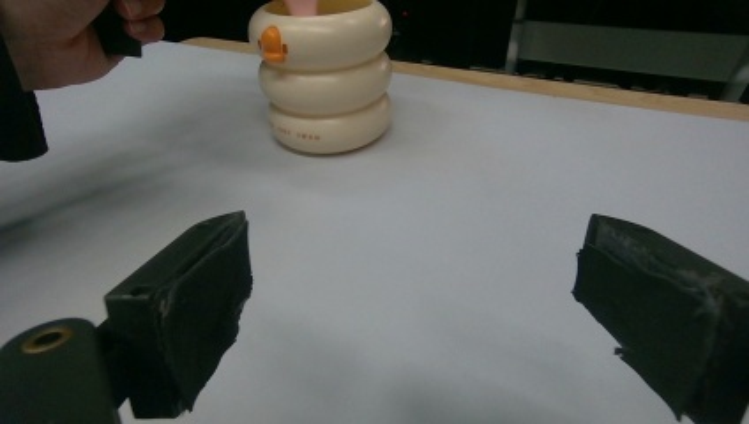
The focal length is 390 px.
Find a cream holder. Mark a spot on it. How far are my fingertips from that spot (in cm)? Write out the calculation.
Where the fingertips would meet: at (404, 233), depth ~ 11.2 cm
Cream holder: at (325, 69), depth ~ 25.7 cm
Forward = object depth - fingertip depth = 25.7 - 11.2 = 14.5 cm
Right of the fingertips ~ -4.1 cm
Down from the fingertips ~ -10.1 cm
Straight-line distance = sqrt(forward**2 + right**2 + down**2) = sqrt(14.5**2 + (-4.1)**2 + (-10.1)**2) = 18.1 cm
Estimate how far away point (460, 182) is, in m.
0.266
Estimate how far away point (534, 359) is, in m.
0.164
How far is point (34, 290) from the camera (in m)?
0.203
